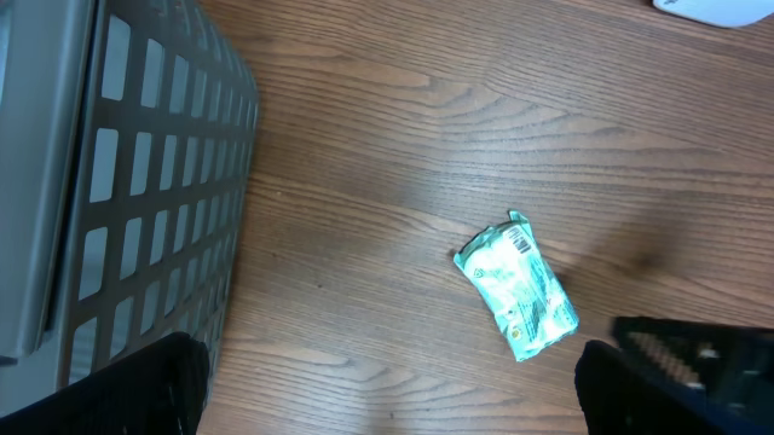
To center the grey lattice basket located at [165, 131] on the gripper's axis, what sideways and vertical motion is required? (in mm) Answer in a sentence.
The move is 98 millimetres to the left and 31 millimetres up.
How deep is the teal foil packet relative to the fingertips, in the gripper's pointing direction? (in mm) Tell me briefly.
234 millimetres more.
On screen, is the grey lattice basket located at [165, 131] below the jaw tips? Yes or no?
No.
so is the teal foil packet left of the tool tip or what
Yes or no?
No
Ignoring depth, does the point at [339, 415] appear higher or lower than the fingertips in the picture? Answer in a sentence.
In the picture, the point at [339, 415] appears lower than the fingertips.
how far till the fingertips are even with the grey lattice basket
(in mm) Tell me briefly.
101 millimetres or so.
